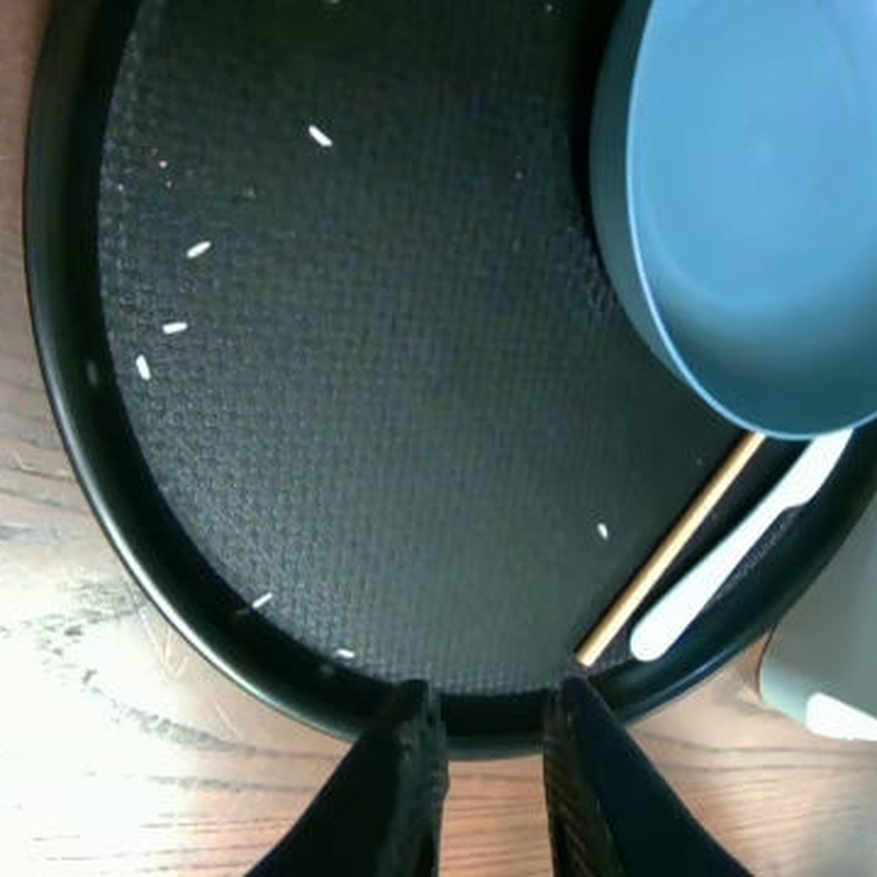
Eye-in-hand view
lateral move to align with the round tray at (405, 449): left 29 mm
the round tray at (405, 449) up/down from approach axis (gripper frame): down 46 mm
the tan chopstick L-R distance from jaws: right 80 mm
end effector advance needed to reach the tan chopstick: 211 mm
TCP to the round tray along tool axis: 163 mm
